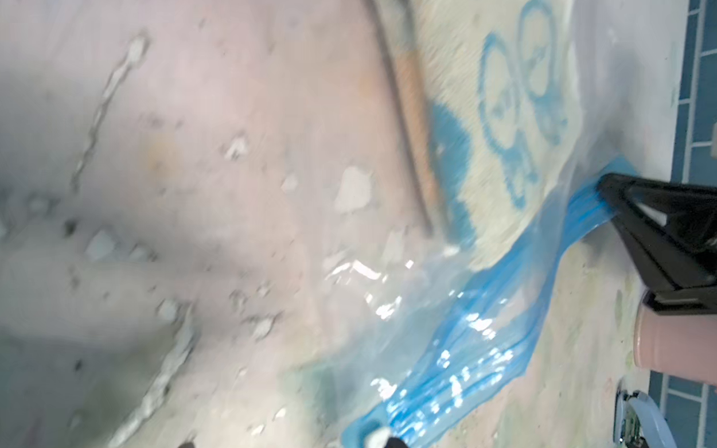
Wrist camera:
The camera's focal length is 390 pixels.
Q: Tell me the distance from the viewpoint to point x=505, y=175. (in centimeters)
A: Around 19.7cm.
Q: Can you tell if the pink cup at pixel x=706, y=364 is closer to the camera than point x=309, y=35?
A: No
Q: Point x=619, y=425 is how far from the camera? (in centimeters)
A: Estimated at 48.2cm.
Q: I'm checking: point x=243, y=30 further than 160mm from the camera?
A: No
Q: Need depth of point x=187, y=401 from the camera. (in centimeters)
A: I'd estimate 10.9cm.
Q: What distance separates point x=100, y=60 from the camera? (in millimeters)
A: Its depth is about 87mm.
